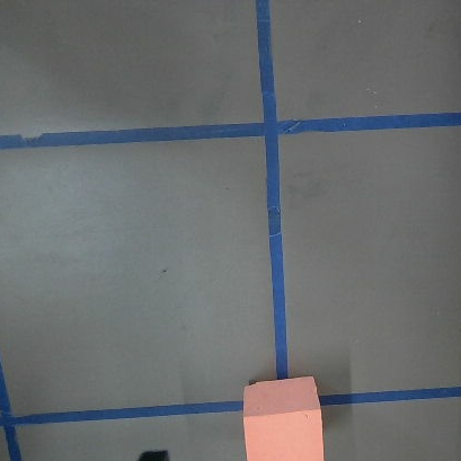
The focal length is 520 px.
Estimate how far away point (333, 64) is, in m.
0.39
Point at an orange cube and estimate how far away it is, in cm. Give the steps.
Location: (283, 428)
Endpoints: (243, 432), (323, 425)
Apparent size = sqrt((323 - 243)^2 + (432 - 425)^2) = 80 px
Physical size ≈ 6.2 cm
Depth = focal length * physical size / apparent size = 520 * 6.2 / 80 = 40.3 cm
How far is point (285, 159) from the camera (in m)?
0.41
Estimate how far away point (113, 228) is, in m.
0.42
